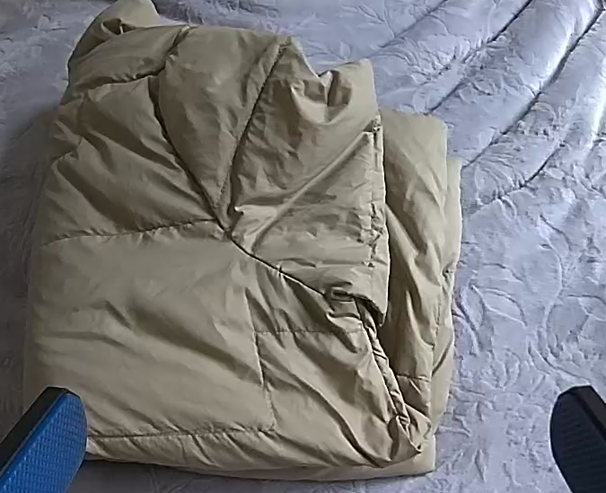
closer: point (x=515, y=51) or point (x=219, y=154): Point (x=219, y=154)
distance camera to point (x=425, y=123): 36.8 cm
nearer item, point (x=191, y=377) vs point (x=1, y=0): Point (x=191, y=377)
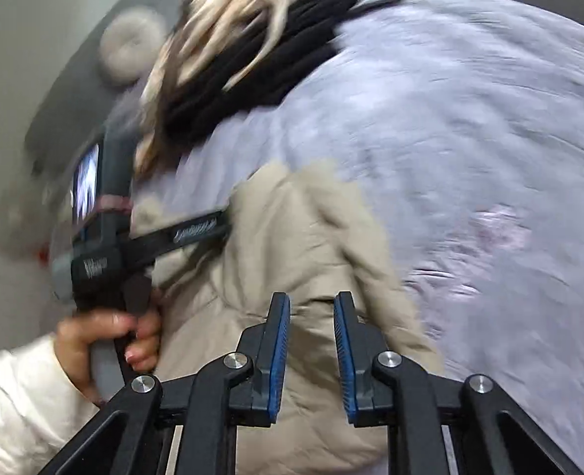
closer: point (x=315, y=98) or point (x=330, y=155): Point (x=330, y=155)
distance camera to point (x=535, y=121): 18.0 cm
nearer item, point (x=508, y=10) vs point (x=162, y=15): Point (x=508, y=10)
